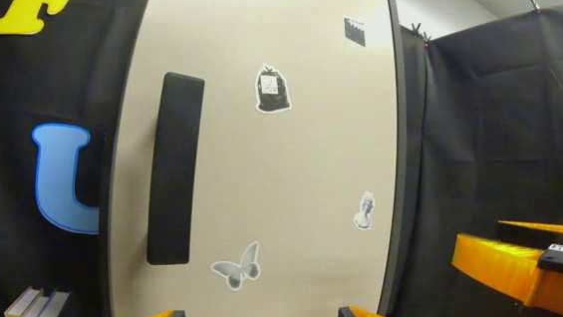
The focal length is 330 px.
How far does the camera sit from the spot at pixel (x=41, y=238)?
618 mm
How far does the camera sit from the spot at pixel (x=56, y=135)?
670 mm
How far does the camera sit from the spot at pixel (x=51, y=59)?
681 mm
How far does the camera sit from the spot at pixel (x=478, y=211)?
1062 mm
